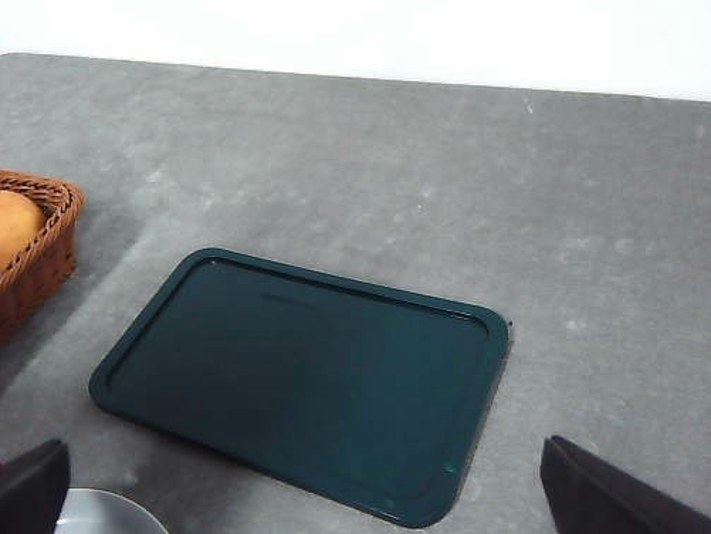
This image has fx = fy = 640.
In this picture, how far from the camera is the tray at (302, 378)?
434mm
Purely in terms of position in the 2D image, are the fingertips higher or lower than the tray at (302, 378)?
Lower
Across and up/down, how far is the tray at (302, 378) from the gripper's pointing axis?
Left 2mm, down 132mm
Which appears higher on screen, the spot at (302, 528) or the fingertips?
The fingertips
